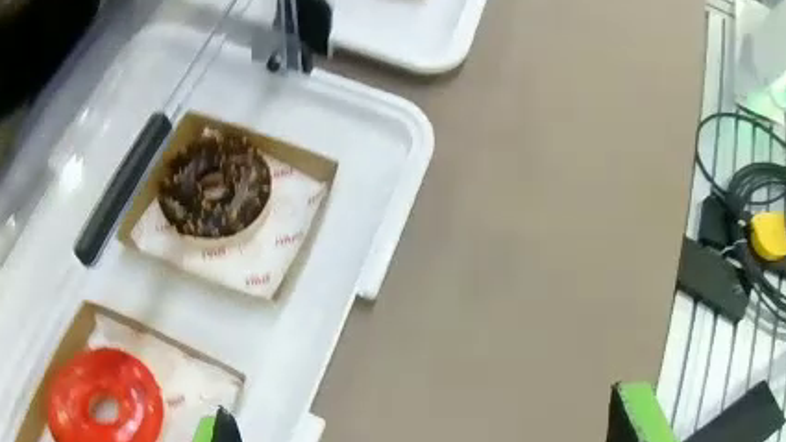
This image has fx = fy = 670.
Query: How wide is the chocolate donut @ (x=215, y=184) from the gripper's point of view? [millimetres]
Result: Somewhere near 88 millimetres.
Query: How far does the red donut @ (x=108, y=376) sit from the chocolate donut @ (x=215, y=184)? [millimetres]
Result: Looks like 176 millimetres.
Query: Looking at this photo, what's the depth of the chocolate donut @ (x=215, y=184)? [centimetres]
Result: Looks like 53.5 centimetres.
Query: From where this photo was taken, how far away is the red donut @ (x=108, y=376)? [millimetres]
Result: The red donut @ (x=108, y=376) sits about 458 millimetres away.
